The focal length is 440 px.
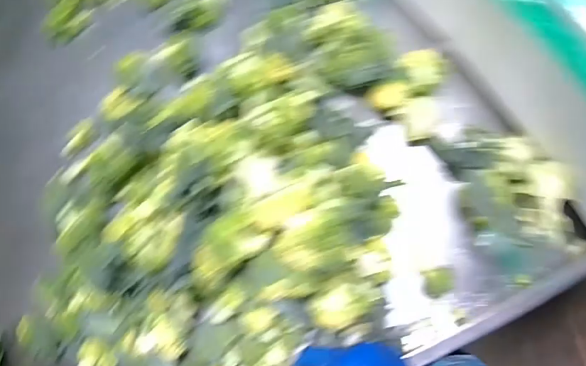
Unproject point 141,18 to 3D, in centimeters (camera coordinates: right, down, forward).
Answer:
(-24.1, -26.0, 62.2)

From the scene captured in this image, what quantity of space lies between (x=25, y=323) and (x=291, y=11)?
558 mm

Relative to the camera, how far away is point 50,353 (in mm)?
487

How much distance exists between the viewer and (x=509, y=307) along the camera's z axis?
46.0cm

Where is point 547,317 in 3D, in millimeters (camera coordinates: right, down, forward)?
(860, 446, 1251)

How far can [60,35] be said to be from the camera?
0.602 m

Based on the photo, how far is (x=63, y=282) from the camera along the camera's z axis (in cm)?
49.5

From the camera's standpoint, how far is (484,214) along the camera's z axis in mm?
470

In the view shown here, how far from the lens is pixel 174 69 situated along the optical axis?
56.4cm

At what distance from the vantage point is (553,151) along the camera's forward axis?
48.0 cm

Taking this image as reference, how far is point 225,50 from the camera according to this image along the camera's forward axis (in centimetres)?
59.5

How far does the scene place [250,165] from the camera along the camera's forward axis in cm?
43.7

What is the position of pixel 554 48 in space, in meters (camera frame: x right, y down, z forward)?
(0.260, -0.147, 0.376)

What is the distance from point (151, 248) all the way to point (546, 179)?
0.475 meters

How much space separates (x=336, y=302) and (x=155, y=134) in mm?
288
